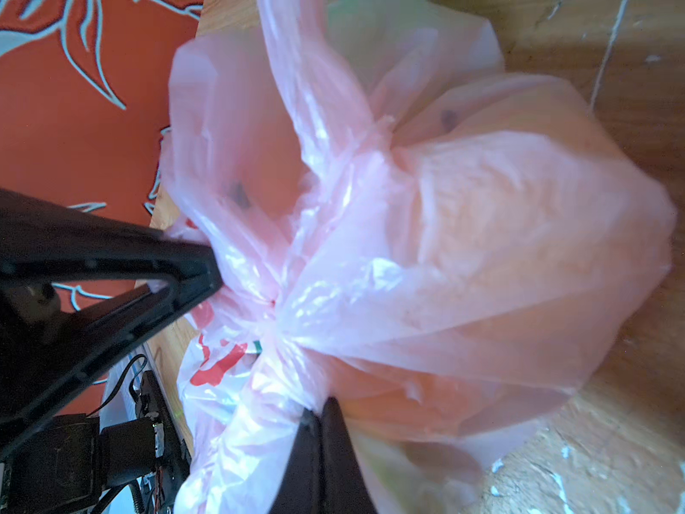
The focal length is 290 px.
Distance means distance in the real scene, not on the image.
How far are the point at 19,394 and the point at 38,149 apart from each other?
538 millimetres

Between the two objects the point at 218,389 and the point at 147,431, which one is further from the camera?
the point at 147,431

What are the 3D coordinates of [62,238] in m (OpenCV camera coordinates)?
(-0.073, -0.004, 0.069)

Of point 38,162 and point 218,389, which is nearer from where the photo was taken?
point 218,389

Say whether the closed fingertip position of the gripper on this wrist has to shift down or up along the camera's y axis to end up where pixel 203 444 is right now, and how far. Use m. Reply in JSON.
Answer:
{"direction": "down", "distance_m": 0.040}

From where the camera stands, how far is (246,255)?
8.4 centimetres

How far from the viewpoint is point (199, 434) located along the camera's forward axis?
0.147 m

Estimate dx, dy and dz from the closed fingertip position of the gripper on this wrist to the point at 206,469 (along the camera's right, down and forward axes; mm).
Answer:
(-51, 39, 28)

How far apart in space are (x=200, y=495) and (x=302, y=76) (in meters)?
0.152

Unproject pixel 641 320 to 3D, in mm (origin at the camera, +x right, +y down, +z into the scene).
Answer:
(111, 22, 117)

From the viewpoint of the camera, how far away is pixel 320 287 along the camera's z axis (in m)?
0.078

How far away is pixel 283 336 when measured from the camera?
0.085 meters

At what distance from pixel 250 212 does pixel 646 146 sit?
0.152 metres

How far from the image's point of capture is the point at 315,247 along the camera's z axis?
3.11 inches

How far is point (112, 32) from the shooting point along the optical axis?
1.374ft

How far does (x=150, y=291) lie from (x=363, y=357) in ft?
0.237

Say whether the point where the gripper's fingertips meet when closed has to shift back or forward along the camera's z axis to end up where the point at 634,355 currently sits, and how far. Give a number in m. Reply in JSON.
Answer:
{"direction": "forward", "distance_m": 0.022}

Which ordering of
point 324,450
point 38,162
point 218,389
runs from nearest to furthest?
point 324,450 → point 218,389 → point 38,162

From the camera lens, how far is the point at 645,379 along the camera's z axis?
115 millimetres

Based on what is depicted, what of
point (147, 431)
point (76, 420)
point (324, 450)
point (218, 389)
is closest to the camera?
point (324, 450)

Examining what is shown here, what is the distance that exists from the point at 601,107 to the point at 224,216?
0.159 m

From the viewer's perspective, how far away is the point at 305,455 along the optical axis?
0.227 feet

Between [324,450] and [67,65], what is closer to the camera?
[324,450]

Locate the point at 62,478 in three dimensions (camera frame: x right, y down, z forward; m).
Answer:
(-0.281, 0.207, 0.273)

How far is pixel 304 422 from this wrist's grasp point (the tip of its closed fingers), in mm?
16

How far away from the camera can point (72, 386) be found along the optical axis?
0.081 metres
